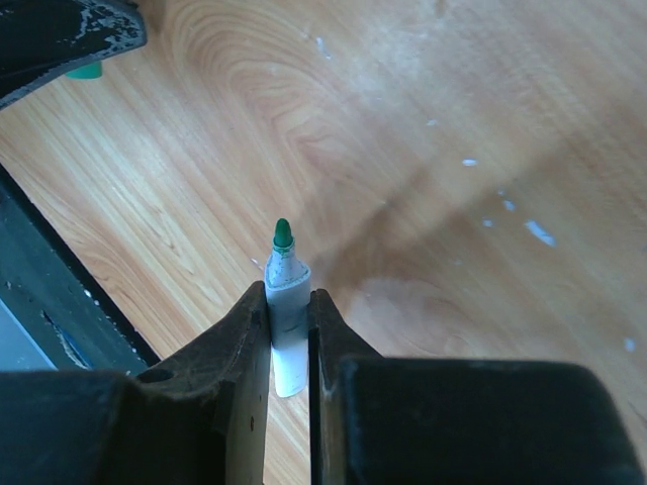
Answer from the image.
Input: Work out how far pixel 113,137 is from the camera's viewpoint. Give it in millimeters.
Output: About 188 mm.
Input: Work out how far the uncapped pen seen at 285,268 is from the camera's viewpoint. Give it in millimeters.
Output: About 116 mm.
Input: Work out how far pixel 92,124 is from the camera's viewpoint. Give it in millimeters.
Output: About 192 mm.
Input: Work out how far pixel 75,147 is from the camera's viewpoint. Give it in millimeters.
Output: About 205 mm.
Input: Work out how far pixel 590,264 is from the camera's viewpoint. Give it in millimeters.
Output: About 114 mm.
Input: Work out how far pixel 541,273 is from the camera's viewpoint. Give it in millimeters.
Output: About 121 mm.
